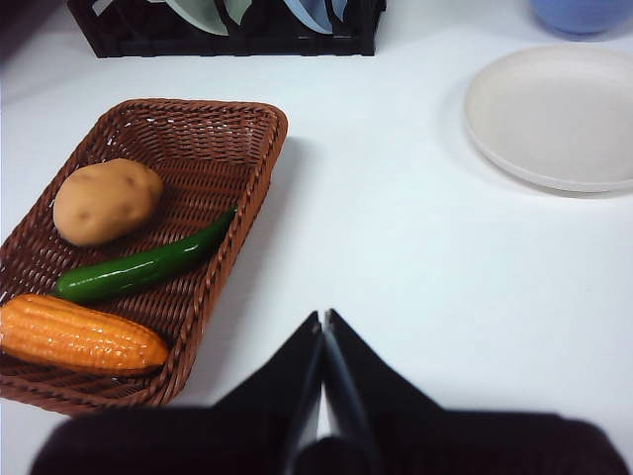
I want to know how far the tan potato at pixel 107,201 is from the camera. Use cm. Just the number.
35.2
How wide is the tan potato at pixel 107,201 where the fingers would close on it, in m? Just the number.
0.061
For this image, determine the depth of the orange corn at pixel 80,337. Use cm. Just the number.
29.5
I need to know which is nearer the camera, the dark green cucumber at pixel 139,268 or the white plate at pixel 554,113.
dark green cucumber
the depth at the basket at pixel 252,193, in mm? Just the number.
348
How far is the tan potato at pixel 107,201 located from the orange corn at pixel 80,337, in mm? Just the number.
111
